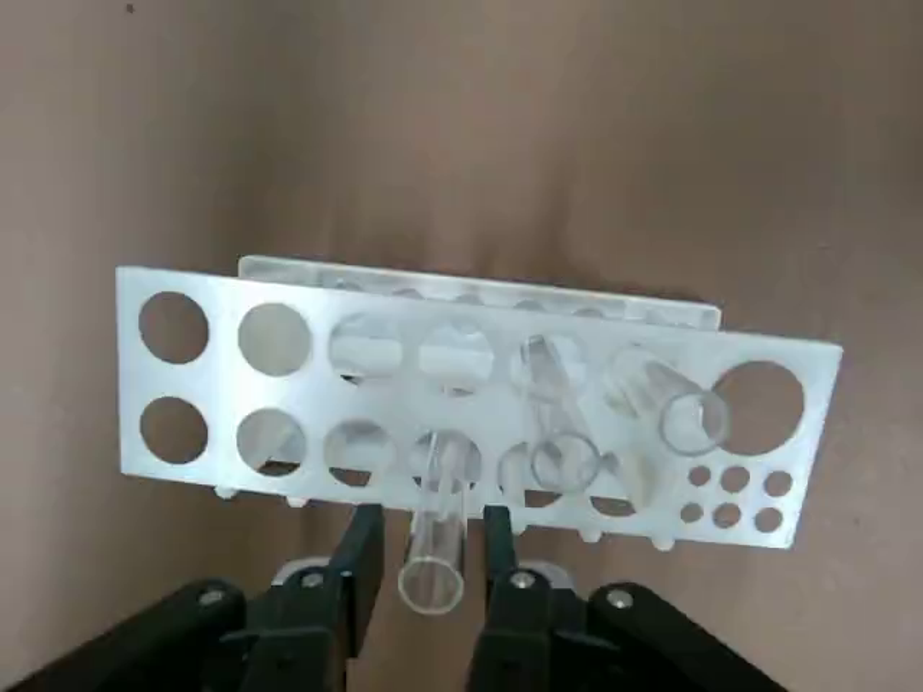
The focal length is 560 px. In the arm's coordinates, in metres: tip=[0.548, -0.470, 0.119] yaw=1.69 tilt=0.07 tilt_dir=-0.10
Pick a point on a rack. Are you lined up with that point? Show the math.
Rack: pixel (476, 405)
Where the gripper would land: (434, 534)
Offset right in the image ≈ 0.012 m
Offset up in the image ≈ 0.031 m
Image right, in the arm's axes = (cos(yaw), sin(yaw)) = (cos(1.69), sin(1.69)) = (-0.119, 0.993)
Image up, in the arm's axes = (-sin(yaw), cos(yaw)) = (-0.993, -0.119)
Move = offset right * image right + offset up * image up = 0.012 * (-0.119, 0.993) + 0.031 * (-0.993, -0.119) = (-0.032, 0.008) m
New position = tip + move = (0.548, -0.470) + (-0.032, 0.008) = (0.516, -0.462) m
Length of the move = sqrt((-0.032)^2 + 0.008^2) = 0.033 m
Lined up (within 0.02 m)? 0.033 >= 0.02, so no
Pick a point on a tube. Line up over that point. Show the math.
Tube: pixel (439, 537)
Where the gripper would land: (434, 534)
Offset right in the image ≈ 0.003 m
Offset up in the image ≈ 0.008 m
Image right, in the arm's axes = (cos(yaw), sin(yaw)) = (cos(1.69), sin(1.69)) = (-0.119, 0.993)
Image up, in the arm's axes = (-sin(yaw), cos(yaw)) = (-0.993, -0.119)
Move = offset right * image right + offset up * image up = 0.003 * (-0.119, 0.993) + 0.008 * (-0.993, -0.119) = (-0.008, 0.002) m
New position = tip + move = (0.548, -0.470) + (-0.008, 0.002) = (0.540, -0.468) m
Length of the move = sqrt((-0.008)^2 + 0.002^2) = 0.008 m
Lined up before moving (within 0.02 m)? 0.008 < 0.02, so yes
